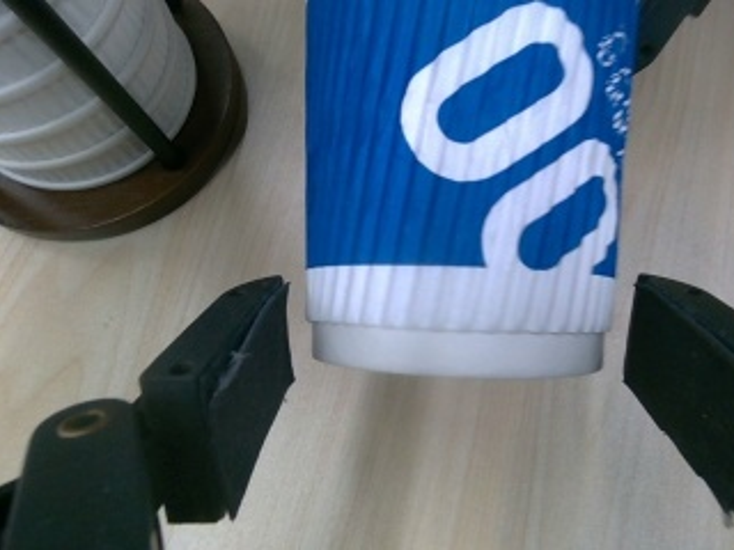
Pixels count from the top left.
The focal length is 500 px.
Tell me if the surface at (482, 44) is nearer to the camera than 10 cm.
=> yes
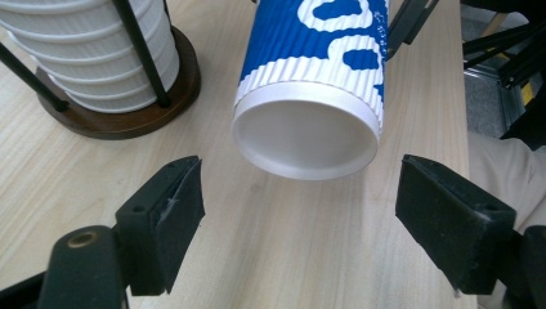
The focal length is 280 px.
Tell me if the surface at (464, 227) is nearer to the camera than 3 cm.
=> no
